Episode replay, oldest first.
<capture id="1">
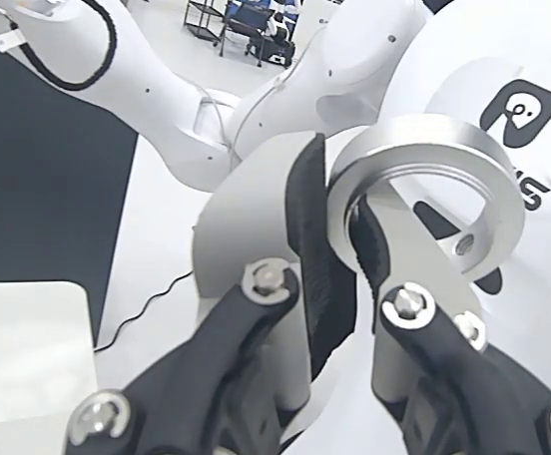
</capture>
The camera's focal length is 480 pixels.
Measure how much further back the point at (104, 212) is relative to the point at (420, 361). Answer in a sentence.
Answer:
It's 1.237 metres farther away.
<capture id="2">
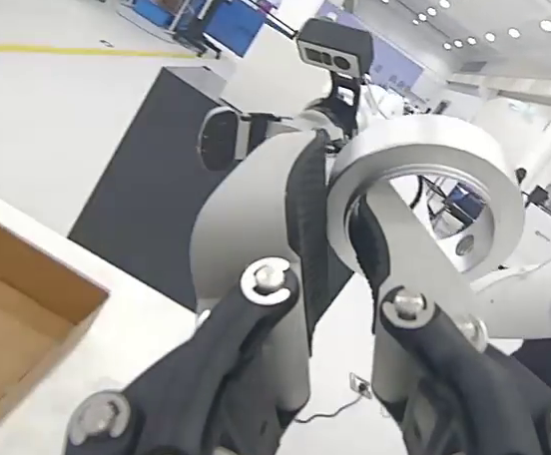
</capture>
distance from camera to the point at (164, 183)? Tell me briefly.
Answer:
1.356 metres, roughly.
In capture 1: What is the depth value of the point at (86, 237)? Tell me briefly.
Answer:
Close to 1.347 metres.
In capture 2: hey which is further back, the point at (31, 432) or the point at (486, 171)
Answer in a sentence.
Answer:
The point at (31, 432) is more distant.
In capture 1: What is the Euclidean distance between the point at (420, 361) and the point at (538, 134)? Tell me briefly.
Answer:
0.160 metres
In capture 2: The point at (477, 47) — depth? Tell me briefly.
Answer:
Maybe 7.354 metres.
